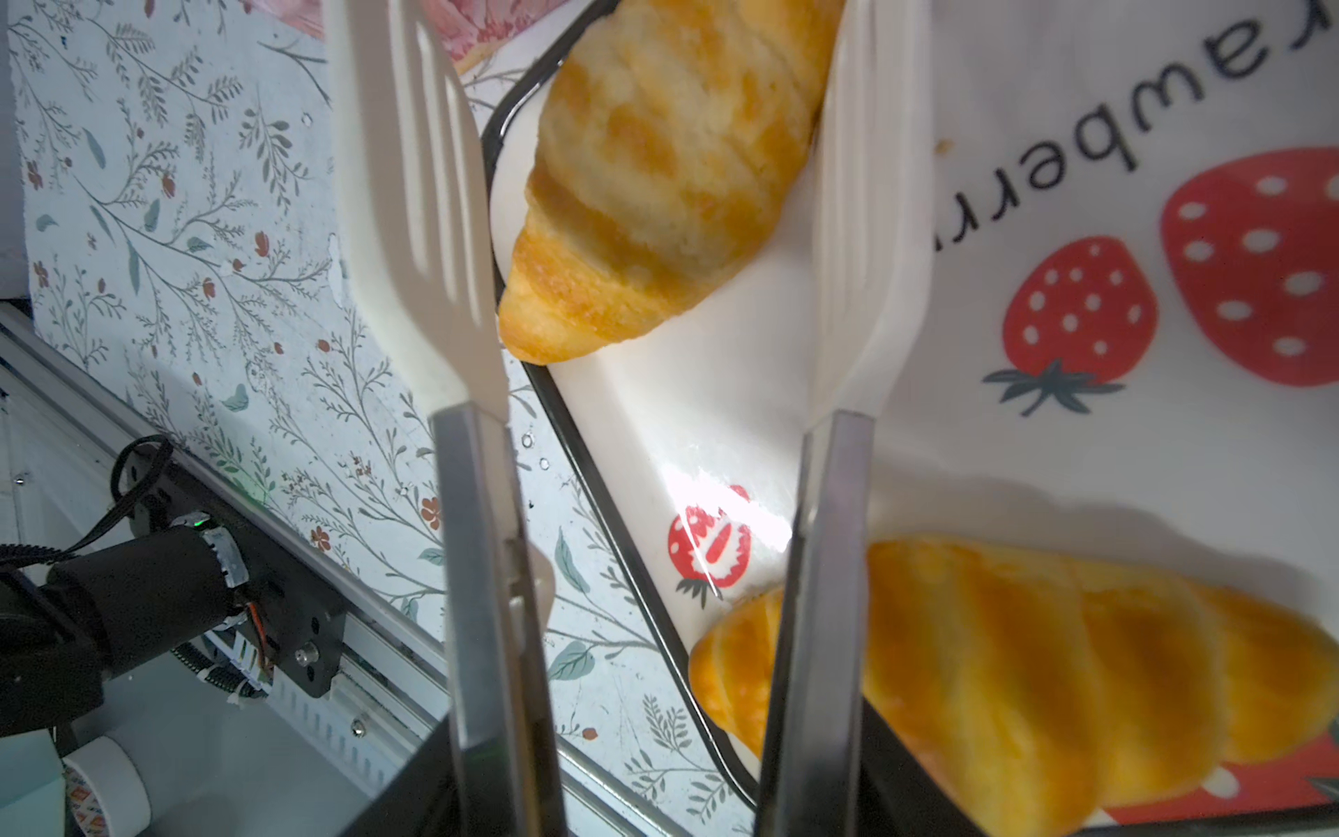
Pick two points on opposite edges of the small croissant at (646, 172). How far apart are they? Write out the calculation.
Real size: about 6.6 cm
Opposite edges: (536, 149), (785, 203)
Size in pixels = sqrt((785 - 536)^2 + (203 - 149)^2) = 255 px
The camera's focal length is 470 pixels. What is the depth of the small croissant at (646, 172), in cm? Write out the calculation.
Depth = focal length * real size / size in pixels = 470 * 6.6 / 255 = 12.2 cm
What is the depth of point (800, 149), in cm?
11.8
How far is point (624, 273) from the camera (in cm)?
12.6
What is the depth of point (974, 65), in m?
0.120
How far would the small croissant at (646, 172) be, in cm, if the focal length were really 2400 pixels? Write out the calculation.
Depth = focal length * real size / size in pixels = 2400 * 6.6 / 255 = 62.1 cm
